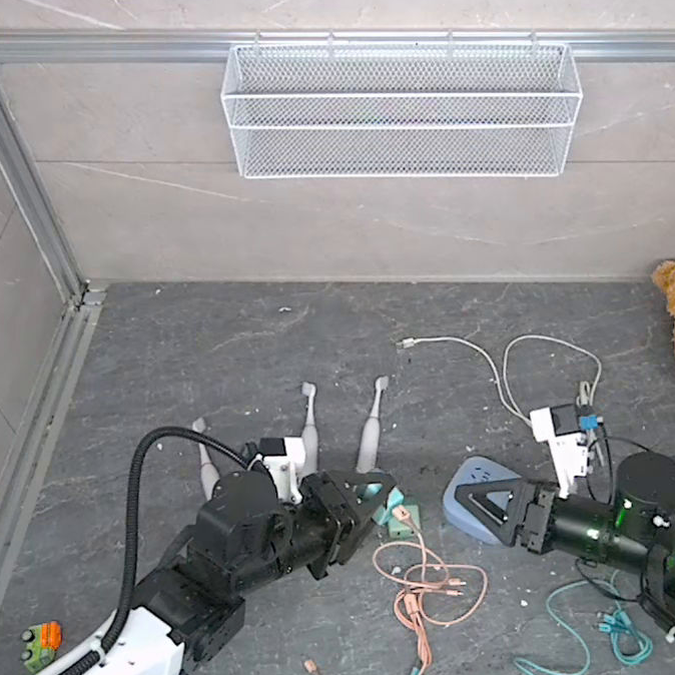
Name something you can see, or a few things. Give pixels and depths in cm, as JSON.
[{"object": "white wire mesh basket", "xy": [282, 90], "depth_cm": 93.9}]
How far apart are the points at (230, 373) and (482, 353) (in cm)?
38.8
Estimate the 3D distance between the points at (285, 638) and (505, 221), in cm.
70.8
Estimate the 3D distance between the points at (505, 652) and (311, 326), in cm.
57.0
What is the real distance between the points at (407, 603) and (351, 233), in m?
0.589
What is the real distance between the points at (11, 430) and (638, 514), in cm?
91.4
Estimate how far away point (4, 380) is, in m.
1.056
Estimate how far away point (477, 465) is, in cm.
98.2
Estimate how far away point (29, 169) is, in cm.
107.1
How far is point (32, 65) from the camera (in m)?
0.970
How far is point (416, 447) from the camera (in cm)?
103.2
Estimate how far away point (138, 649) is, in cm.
55.2
